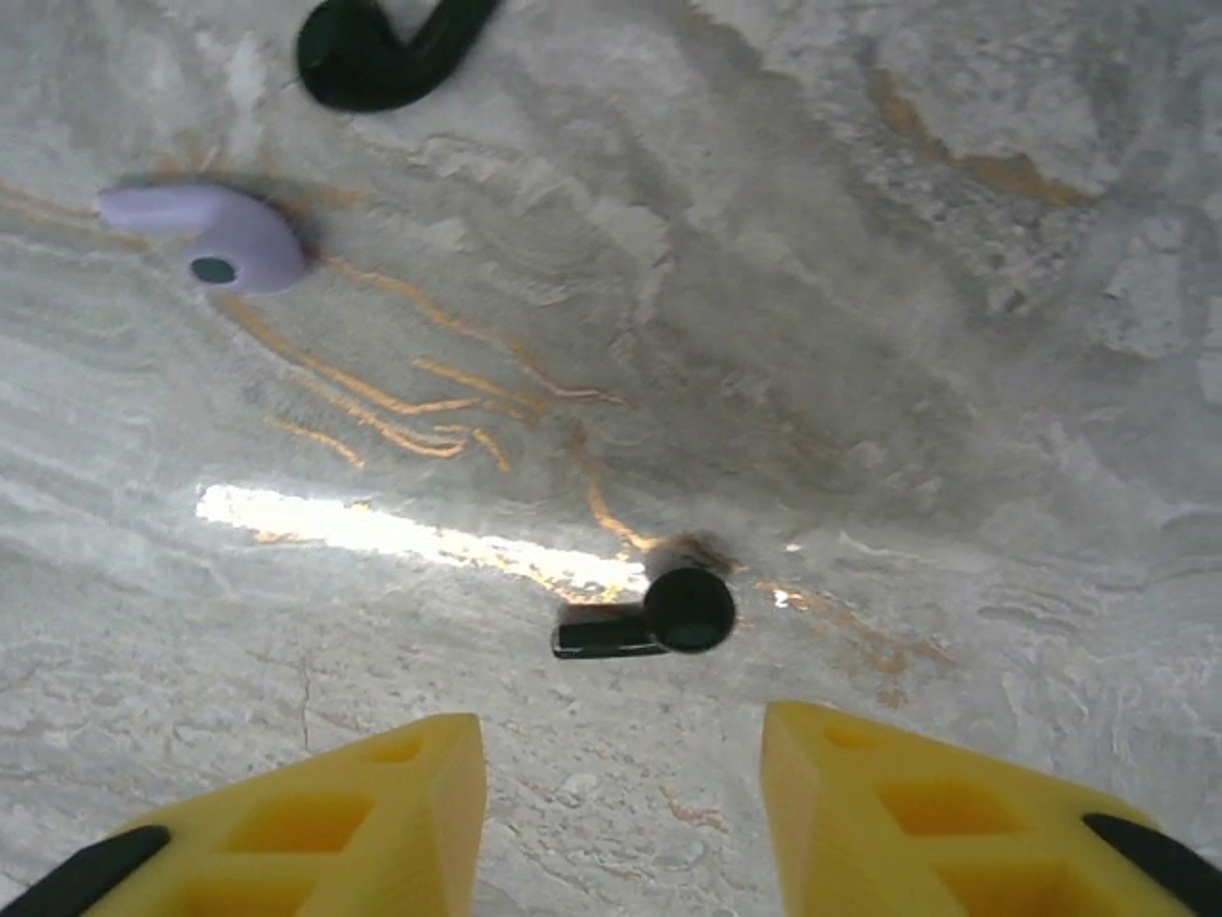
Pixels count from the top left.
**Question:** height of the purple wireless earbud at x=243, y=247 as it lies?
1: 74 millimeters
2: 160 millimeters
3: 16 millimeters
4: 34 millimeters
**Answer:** 3: 16 millimeters

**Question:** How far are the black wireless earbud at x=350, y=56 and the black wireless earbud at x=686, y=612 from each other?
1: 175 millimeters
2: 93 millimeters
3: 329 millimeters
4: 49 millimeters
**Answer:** 2: 93 millimeters

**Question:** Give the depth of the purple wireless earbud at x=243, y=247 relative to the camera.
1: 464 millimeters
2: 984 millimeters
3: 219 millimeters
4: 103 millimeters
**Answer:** 4: 103 millimeters

